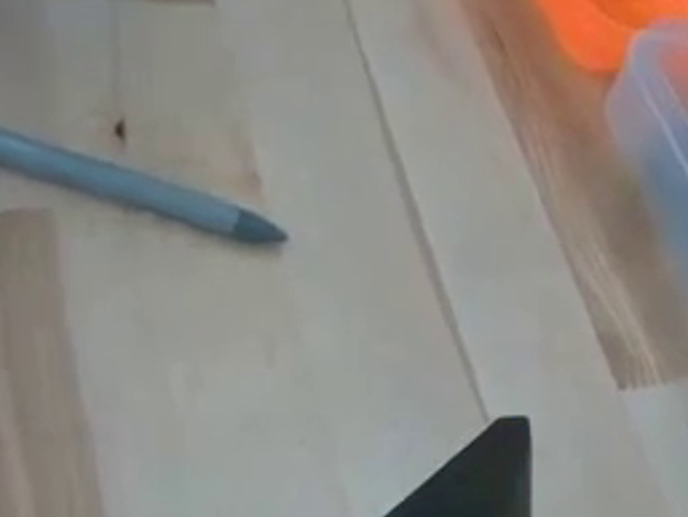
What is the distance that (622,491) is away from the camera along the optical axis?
22.5 cm

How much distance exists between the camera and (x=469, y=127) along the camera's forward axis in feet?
0.943

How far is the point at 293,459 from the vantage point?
0.211m

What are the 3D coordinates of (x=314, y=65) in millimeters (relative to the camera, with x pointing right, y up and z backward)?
(-8, 60, -284)

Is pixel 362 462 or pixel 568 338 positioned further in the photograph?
pixel 568 338

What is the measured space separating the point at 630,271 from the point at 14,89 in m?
0.182

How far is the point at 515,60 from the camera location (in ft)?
1.024

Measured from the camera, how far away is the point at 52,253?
227 mm

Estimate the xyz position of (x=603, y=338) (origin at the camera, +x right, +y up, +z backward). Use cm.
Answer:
(7.8, -2.4, -25.3)

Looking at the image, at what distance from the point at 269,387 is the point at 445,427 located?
0.150 ft

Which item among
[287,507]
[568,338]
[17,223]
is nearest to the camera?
[287,507]

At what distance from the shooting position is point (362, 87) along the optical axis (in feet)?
0.933

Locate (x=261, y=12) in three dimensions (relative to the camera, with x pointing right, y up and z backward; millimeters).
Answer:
(-24, 77, -291)

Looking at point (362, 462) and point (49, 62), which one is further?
point (49, 62)

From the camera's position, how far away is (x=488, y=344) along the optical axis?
0.242 meters

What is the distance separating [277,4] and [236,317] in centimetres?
11.7

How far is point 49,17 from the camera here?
0.268 metres

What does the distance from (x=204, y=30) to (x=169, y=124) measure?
0.039 meters

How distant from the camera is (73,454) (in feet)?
0.660

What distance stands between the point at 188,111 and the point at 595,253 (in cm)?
12.8

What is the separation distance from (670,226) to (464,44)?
3.85 inches

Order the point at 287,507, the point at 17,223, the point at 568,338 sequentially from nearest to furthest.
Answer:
the point at 287,507 → the point at 17,223 → the point at 568,338
